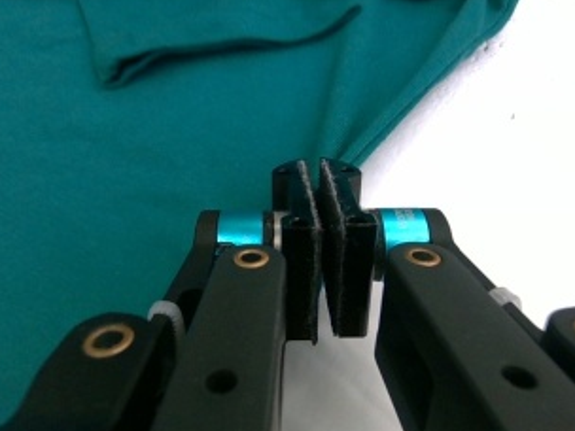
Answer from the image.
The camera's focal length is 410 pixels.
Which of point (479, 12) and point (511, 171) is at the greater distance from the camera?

point (479, 12)

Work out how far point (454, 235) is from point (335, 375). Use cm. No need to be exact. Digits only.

5

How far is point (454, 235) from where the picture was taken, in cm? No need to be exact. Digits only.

12

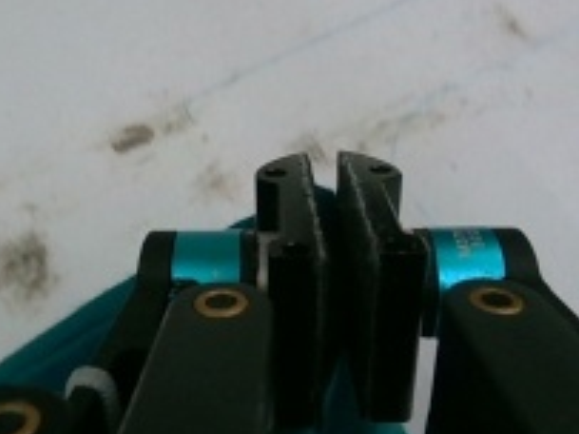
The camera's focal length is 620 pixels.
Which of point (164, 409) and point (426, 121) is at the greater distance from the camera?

point (426, 121)

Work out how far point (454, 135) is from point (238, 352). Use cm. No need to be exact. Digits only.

18

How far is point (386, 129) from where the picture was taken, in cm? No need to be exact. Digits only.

23

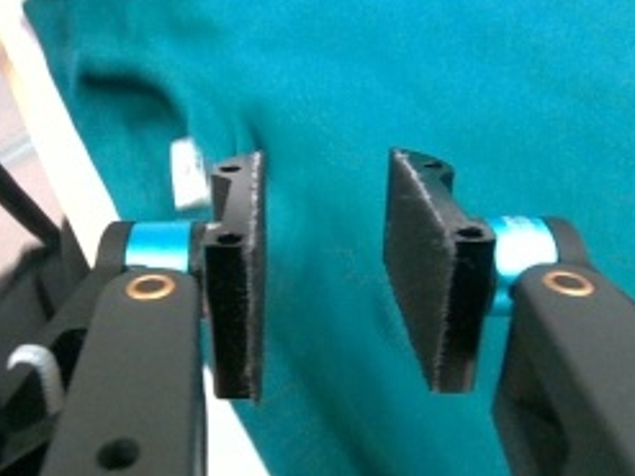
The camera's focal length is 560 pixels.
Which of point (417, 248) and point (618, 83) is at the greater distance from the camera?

point (618, 83)

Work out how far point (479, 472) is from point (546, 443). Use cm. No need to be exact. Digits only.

9

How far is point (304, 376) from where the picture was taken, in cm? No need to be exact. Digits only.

18

